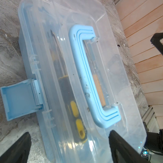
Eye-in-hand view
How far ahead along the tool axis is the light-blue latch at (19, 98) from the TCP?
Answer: 57 millimetres
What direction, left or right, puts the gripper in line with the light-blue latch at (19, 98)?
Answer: left
